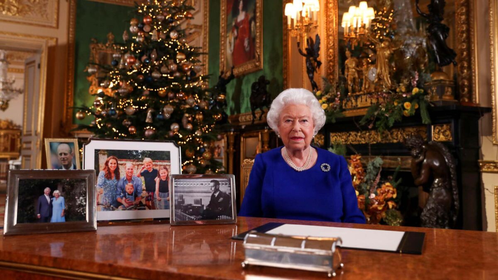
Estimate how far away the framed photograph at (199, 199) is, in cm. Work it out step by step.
Edge pixels: (170, 199), (236, 199)
Physical size ≈ 23.0 cm
Size in pixels = 236 - 170 = 66 px
Focal length ≈ 430 px
Depth = focal length · physical size / size in pixels = 430 · 23.0 / 66 = 149.8 cm
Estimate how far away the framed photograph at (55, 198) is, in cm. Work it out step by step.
Edge pixels: (5, 202), (95, 202)
Physical size ≈ 27.3 cm
Size in pixels = 95 - 5 = 90 px
Depth = focal length · physical size / size in pixels = 430 · 27.3 / 90 = 130.4 cm
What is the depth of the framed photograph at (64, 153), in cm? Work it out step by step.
Edge pixels: (45, 153), (79, 153)
Physical size ≈ 27.6 cm
Size in pixels = 79 - 45 = 34 px
Depth = focal length · physical size / size in pixels = 430 · 27.6 / 34 = 349.1 cm
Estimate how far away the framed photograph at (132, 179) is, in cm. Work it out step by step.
Edge pixels: (82, 168), (181, 168)
Physical size ≈ 35.5 cm
Size in pixels = 181 - 82 = 99 px
Depth = focal length · physical size / size in pixels = 430 · 35.5 / 99 = 154.2 cm
